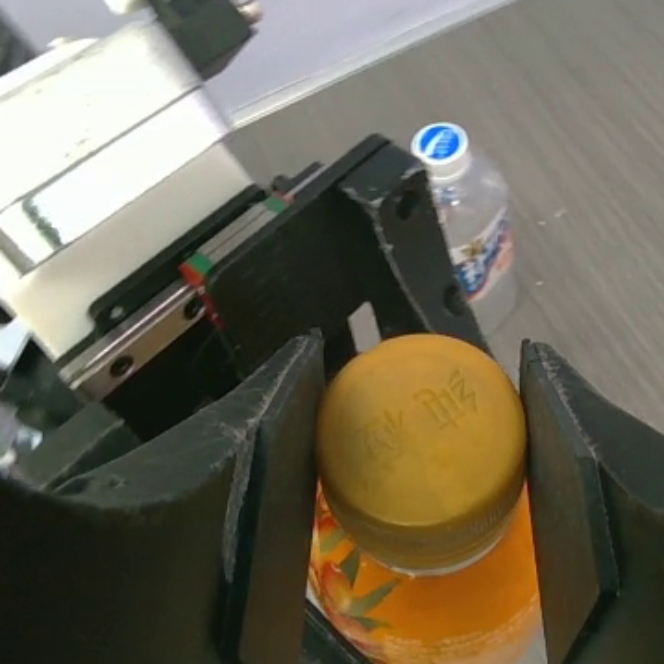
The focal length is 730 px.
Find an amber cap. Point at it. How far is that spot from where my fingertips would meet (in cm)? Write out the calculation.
Where the fingertips would meet: pixel (425, 358), depth ≈ 14.9 cm
Amber cap: pixel (422, 430), depth ≈ 13.1 cm
Ahead = object depth - fingertip depth = 13.1 - 14.9 = -1.8 cm
Right of the fingertips ≈ 0.0 cm
Down from the fingertips ≈ 1.1 cm
Straight-line distance = √(ahead² + right² + down²) = √((-1.8)² + 0.0² + 1.1²) = 2.1 cm
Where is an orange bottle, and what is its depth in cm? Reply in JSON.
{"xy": [422, 563], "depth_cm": 13.2}
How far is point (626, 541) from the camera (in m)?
0.071
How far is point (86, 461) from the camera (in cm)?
13.5
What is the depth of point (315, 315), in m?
0.191
